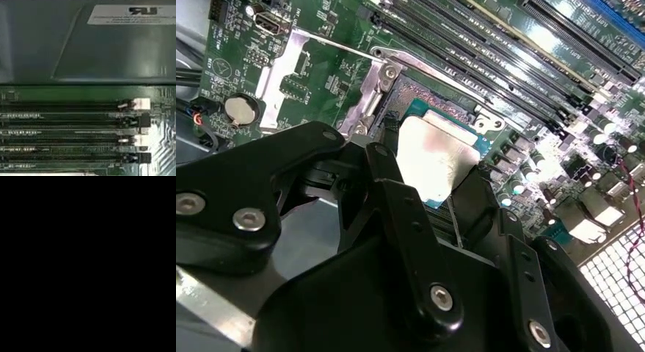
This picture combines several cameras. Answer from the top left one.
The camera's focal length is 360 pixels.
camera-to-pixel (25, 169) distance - 207 millimeters
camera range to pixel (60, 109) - 216 millimeters
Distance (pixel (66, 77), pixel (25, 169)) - 59 millimeters
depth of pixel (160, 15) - 120 millimeters
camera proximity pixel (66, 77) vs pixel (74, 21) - pixel (74, 21)
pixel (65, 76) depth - 206 millimeters
